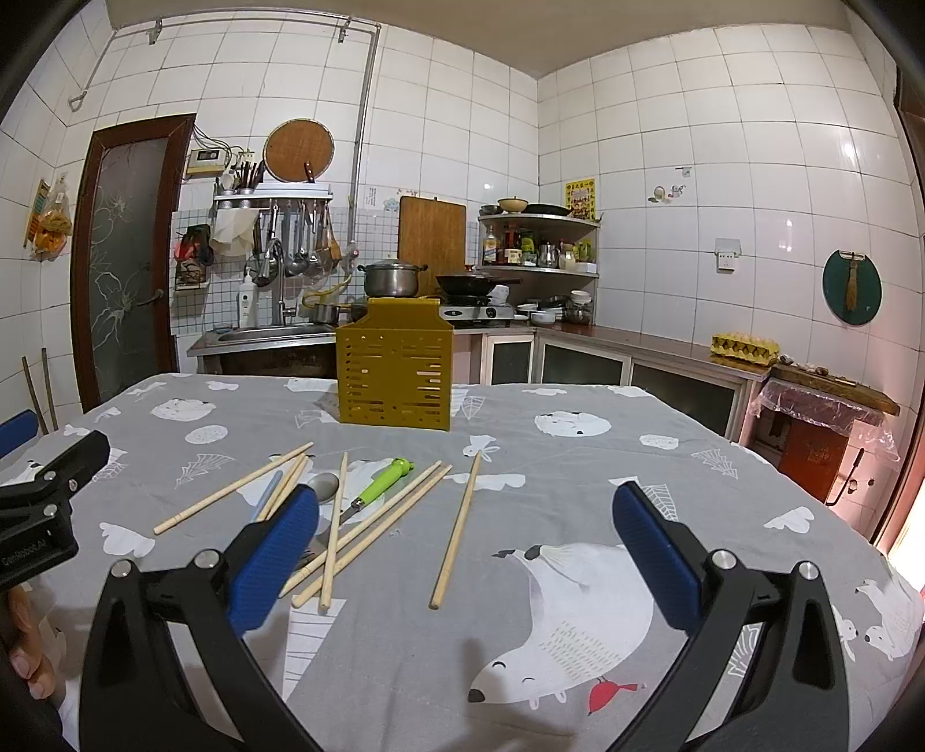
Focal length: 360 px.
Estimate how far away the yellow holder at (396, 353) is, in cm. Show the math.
Real size: about 15.1 cm
Opposite edges: (337, 361), (452, 364)
Apparent size = sqrt((452 - 337)^2 + (364 - 361)^2) = 115 px
Depth = focal length * real size / apparent size = 360 * 15.1 / 115 = 47.3 cm
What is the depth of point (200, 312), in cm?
134.1
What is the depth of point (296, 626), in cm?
15.3
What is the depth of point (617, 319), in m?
1.972
